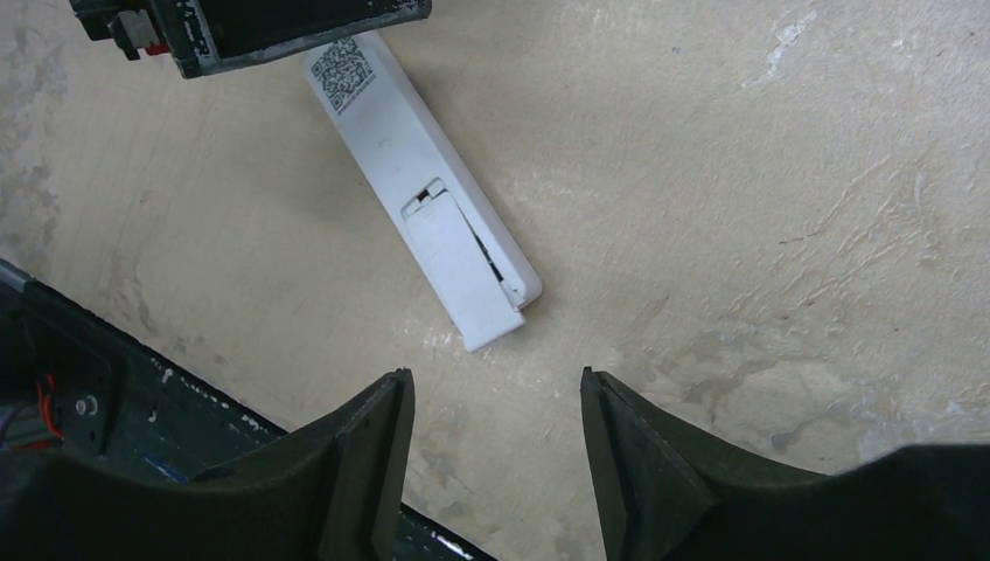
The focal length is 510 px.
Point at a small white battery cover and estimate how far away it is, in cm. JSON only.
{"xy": [455, 263], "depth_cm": 20.2}
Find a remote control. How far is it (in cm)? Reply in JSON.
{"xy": [402, 140], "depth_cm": 21.0}
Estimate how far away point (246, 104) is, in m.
0.274
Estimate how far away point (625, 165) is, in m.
0.194
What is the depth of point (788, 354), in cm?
17.5
